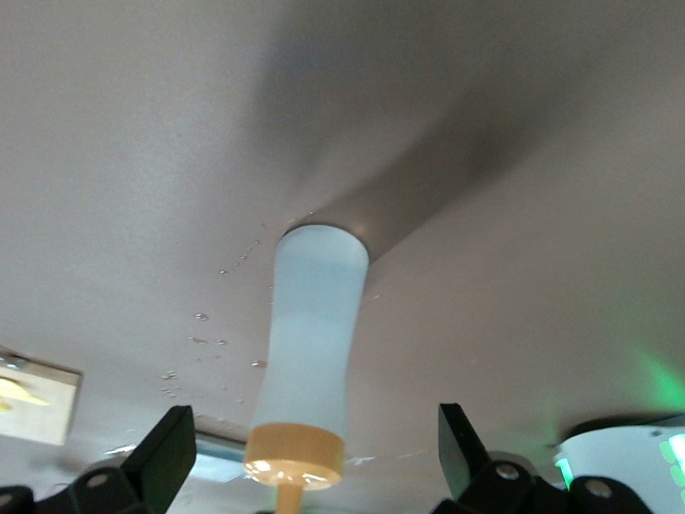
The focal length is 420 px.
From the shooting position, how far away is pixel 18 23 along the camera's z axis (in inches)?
8.12

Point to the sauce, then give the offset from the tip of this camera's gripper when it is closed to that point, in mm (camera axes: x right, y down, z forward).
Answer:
[309, 344], offset (-10, -8, 85)

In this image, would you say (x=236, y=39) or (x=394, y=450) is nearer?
(x=236, y=39)

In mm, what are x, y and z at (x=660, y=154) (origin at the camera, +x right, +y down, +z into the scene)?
(180, -59, 234)

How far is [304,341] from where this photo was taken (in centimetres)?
24.9

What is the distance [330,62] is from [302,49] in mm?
15

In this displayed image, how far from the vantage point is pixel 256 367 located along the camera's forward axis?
0.481m

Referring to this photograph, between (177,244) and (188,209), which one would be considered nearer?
(188,209)

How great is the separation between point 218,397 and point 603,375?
46.8cm

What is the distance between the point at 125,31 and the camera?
205 millimetres

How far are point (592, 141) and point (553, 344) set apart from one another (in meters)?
0.229

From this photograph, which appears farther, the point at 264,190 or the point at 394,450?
the point at 394,450

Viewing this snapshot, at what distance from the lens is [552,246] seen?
0.297 metres

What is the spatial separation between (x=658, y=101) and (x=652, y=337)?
0.253 m

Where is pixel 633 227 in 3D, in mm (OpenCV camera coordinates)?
(194, -21, 277)

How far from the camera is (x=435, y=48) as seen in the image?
0.201 metres

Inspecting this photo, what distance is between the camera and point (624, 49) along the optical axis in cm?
19.4

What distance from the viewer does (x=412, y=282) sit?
34.0 cm
